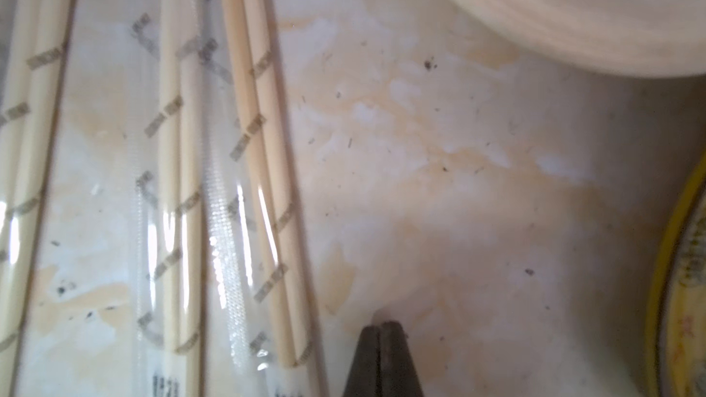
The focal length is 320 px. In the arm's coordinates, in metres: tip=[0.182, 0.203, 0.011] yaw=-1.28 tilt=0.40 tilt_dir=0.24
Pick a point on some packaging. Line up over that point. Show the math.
Packaging: pixel (212, 176)
Spot straight below the gripper: (380, 345)
Offset right in the picture ≈ -0.048 m
Offset up in the picture ≈ 0.049 m
Picture right, in the arm's axes = (cos(yaw), sin(yaw)) = (cos(-1.28), sin(-1.28)) = (0.287, -0.958)
Picture up, in the arm's axes = (-sin(yaw), cos(yaw)) = (0.958, 0.287)
Move = offset right × picture right + offset up × picture up = -0.048 × (0.287, -0.958) + 0.049 × (0.958, 0.287) = (0.033, 0.060) m
New position = tip + move = (0.182, 0.203) + (0.033, 0.060) = (0.215, 0.263) m
Distance to move = √(0.033² + 0.060²) = 0.068 m
Lined up to begin with (within 0.02 m)? 0.068 ≥ 0.02, so no
